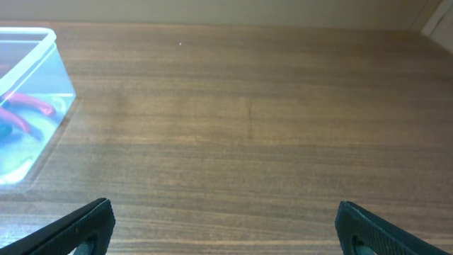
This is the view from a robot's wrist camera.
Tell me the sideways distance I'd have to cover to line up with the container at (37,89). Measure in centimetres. Left by 23.3cm
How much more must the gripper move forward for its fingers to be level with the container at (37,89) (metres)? 0.201m
